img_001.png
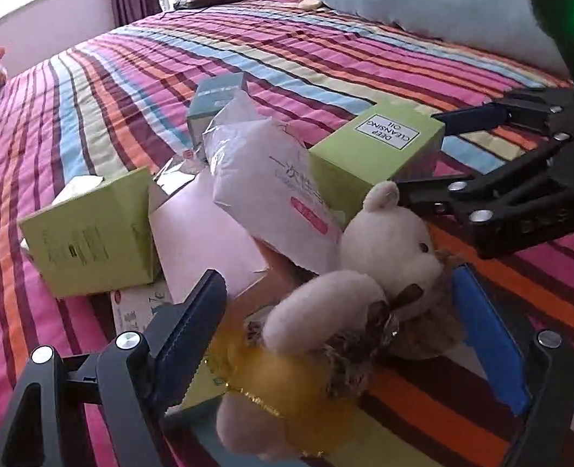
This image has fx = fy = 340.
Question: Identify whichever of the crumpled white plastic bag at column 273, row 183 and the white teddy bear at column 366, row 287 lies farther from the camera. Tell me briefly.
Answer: Probably the crumpled white plastic bag.

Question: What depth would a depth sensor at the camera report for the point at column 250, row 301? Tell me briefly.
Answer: I'd say 12.0 cm.

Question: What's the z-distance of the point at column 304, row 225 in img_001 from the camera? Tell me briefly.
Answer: 13.6 cm.

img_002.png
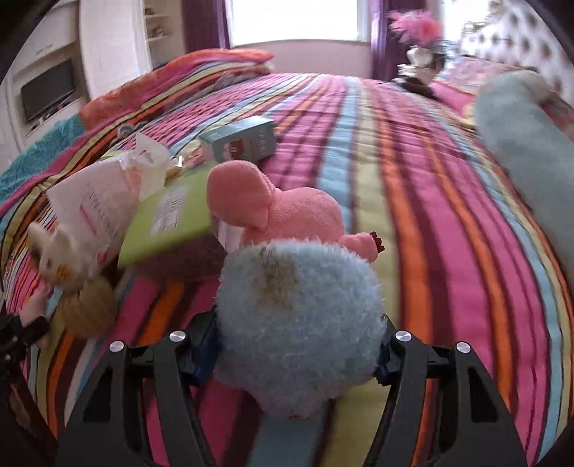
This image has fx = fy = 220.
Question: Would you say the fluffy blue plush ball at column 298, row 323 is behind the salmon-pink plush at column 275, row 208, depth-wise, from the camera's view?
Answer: no

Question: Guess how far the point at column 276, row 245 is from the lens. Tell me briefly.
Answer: The depth is 8.3 cm.

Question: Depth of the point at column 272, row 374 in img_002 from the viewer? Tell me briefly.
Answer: I'd say 7.1 cm.

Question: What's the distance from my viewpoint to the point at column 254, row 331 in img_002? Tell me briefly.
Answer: That's 7.6 cm.

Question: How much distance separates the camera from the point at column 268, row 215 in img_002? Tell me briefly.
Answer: Approximately 9.4 cm.

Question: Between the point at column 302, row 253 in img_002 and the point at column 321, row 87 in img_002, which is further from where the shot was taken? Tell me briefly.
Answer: It's the point at column 321, row 87 in img_002.

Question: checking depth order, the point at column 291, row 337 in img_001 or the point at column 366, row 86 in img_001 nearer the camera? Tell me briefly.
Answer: The nearer one is the point at column 291, row 337 in img_001.

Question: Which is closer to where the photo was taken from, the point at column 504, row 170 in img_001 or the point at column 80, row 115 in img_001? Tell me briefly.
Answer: Pretty sure it's the point at column 504, row 170 in img_001.

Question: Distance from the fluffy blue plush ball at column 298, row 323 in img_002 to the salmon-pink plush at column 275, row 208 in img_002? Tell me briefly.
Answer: Straight line: 4.8 cm.

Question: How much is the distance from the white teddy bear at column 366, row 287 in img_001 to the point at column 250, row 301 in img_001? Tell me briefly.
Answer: My estimate is 4.3 cm.

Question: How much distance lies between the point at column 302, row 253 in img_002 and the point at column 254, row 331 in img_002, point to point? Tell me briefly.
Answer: My estimate is 3.4 cm.

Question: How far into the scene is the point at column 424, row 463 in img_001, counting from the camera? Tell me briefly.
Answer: 11.6 cm, roughly.

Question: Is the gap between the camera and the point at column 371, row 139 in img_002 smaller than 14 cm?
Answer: no

